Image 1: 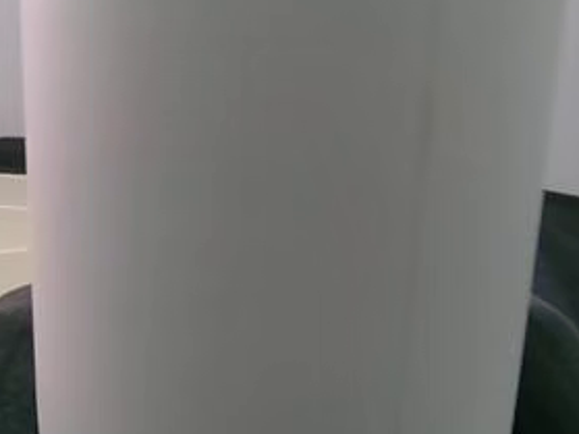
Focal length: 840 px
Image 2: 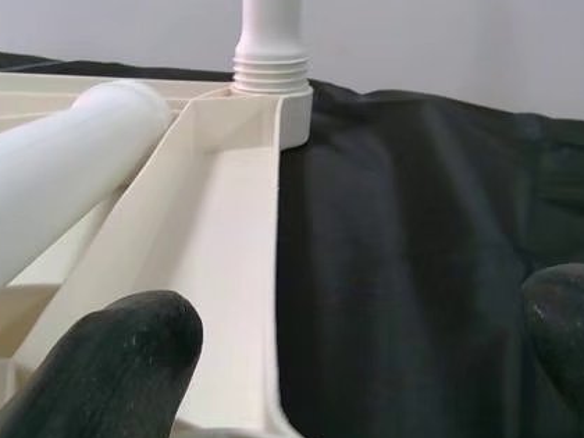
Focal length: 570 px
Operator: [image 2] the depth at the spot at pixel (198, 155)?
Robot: 33.3 cm
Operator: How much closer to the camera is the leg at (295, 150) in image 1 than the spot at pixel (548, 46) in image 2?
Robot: 41.7 cm
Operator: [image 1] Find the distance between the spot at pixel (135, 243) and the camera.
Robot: 5.4 cm
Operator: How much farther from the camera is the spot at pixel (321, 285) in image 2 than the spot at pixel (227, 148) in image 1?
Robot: 16.1 cm
